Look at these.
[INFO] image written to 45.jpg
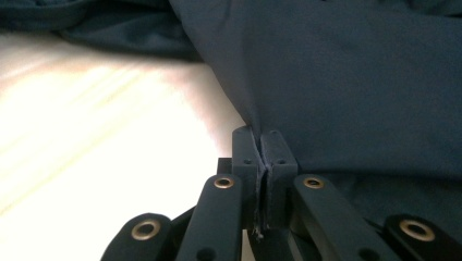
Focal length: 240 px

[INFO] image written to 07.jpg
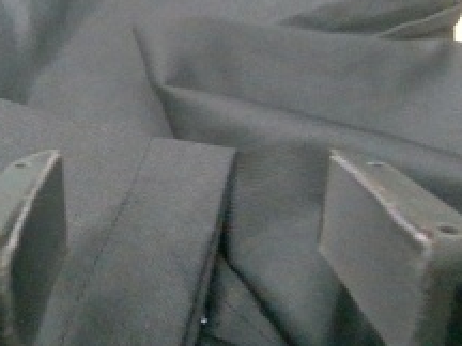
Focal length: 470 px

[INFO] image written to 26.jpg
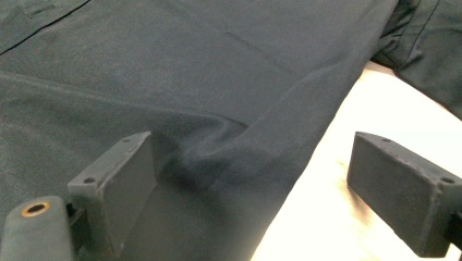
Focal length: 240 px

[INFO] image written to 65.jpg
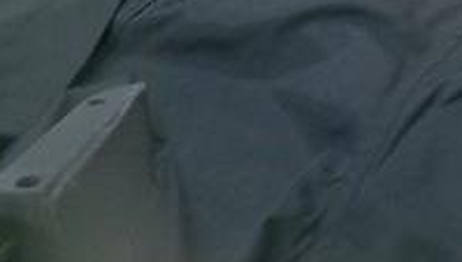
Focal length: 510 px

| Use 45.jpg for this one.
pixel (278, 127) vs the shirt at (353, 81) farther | the shirt at (353, 81) |
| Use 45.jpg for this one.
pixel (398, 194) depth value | 11.5 cm |
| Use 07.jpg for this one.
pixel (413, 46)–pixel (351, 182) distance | 11.2 cm |
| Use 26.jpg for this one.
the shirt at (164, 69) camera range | 13.2 cm |
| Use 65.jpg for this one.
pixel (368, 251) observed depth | 19.0 cm |
